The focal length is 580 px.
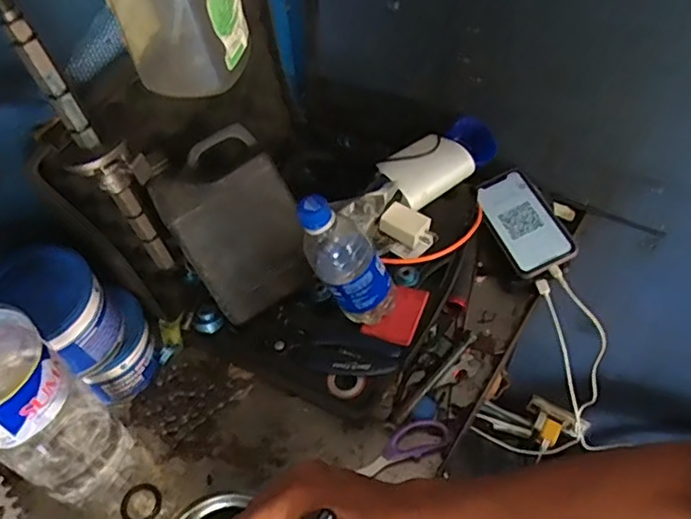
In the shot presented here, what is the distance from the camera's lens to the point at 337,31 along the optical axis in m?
0.811

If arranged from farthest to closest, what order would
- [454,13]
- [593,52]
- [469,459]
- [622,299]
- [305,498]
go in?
[469,459] > [622,299] > [454,13] > [593,52] > [305,498]

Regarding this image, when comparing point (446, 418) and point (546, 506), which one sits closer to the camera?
point (546, 506)

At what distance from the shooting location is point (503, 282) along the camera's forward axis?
73.4 centimetres

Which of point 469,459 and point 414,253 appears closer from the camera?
point 414,253

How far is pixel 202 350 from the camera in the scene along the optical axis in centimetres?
69.5

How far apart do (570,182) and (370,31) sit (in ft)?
1.100

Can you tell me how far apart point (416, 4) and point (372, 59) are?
0.336 ft

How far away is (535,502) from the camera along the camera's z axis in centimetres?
40.3

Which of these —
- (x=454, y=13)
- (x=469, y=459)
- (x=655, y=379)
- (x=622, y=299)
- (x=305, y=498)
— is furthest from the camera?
(x=469, y=459)

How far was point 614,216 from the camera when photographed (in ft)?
2.515

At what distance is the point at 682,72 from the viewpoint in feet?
1.953

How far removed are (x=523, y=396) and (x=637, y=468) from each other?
82.4cm

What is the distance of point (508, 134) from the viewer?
0.767m

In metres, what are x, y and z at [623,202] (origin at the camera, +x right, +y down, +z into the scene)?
(0.357, -0.073, 0.749)

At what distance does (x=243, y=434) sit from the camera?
2.082ft

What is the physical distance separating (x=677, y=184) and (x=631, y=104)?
0.360ft

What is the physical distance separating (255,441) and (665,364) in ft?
2.057

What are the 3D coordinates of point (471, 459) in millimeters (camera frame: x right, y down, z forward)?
(231, 368, 1074)

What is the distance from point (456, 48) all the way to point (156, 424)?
57.4 cm

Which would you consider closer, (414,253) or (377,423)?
(377,423)

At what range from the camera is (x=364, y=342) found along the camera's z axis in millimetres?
624

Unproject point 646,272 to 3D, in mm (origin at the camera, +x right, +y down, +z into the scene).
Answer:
(406, 18, 786)
